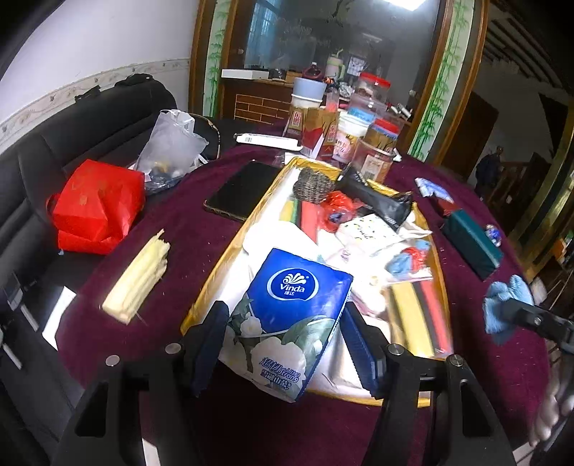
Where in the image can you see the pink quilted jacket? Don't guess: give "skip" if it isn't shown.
skip
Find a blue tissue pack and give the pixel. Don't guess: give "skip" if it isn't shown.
<287, 319>
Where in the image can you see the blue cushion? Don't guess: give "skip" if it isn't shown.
skip
